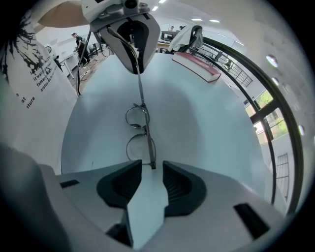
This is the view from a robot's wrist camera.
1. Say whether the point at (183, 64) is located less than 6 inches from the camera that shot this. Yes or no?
no
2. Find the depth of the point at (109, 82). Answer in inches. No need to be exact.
9
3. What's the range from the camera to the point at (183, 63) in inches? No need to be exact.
13
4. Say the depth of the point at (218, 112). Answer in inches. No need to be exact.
8
